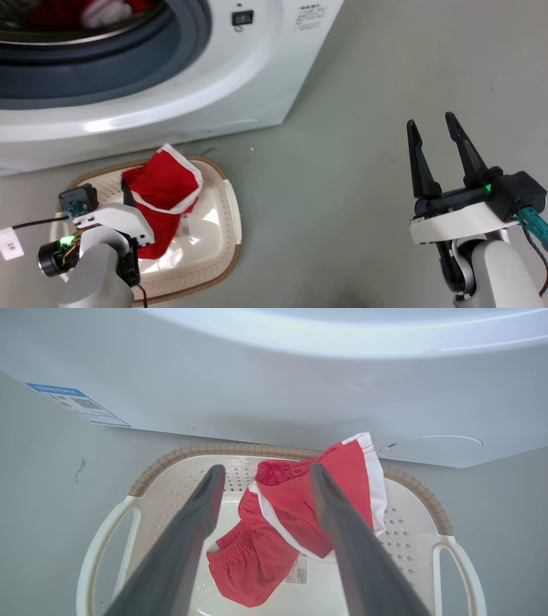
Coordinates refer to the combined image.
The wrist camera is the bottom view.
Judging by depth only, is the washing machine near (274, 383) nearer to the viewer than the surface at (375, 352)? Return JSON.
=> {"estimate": false}
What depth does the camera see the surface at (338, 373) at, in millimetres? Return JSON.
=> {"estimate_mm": 170}
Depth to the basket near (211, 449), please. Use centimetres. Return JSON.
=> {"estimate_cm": 22.9}
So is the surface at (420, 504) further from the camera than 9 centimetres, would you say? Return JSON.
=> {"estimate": true}
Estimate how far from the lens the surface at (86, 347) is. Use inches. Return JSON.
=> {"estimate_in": 7.0}
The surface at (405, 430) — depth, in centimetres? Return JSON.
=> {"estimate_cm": 23.7}
